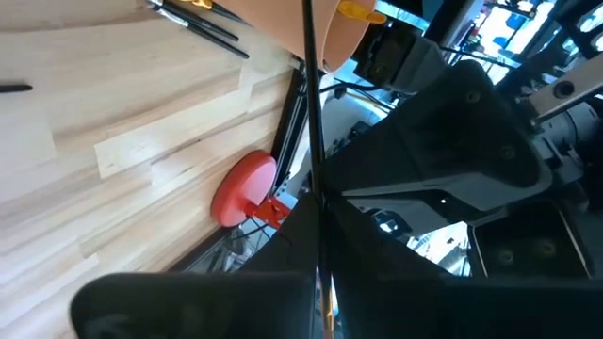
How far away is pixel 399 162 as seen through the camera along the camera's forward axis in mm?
110

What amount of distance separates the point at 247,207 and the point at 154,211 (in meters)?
0.187

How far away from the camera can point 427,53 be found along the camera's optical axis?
0.375 meters

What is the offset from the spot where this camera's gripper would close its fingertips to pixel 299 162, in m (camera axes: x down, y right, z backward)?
(-0.039, -0.011, -0.617)

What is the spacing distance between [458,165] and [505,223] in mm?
69

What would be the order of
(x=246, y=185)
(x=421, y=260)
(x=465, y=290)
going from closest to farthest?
(x=465, y=290) < (x=421, y=260) < (x=246, y=185)

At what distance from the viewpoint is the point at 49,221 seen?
0.249m

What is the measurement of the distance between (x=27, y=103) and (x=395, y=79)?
364 mm

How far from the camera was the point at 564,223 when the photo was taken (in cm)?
13.5

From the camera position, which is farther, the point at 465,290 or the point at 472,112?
the point at 472,112

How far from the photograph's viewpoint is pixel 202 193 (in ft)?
1.440

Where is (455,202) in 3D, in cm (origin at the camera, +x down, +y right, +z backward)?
(1.5, 7.2, -13.9)

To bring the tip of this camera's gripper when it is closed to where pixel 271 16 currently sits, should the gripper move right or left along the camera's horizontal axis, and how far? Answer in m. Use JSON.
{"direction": "left", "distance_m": 0.030}

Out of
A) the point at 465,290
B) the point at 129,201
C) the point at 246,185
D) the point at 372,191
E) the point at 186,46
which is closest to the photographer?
the point at 465,290

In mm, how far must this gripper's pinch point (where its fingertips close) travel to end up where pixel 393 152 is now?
35

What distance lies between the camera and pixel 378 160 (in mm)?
109

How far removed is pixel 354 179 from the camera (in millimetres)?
107

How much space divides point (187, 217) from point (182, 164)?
11.5 centimetres

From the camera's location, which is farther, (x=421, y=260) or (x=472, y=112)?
(x=472, y=112)

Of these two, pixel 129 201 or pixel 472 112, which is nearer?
pixel 472 112

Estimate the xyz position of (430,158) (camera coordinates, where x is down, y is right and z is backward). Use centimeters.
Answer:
(-0.5, 4.8, -11.2)

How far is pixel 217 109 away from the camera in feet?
1.181

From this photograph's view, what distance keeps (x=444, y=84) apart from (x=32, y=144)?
25.3 centimetres

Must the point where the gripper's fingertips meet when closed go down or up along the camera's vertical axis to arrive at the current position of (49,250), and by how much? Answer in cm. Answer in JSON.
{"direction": "down", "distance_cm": 5.1}

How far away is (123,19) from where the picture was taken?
21.0 cm

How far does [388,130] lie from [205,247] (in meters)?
0.490

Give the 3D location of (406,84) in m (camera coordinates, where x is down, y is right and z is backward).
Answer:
(-0.112, 0.139, -0.393)
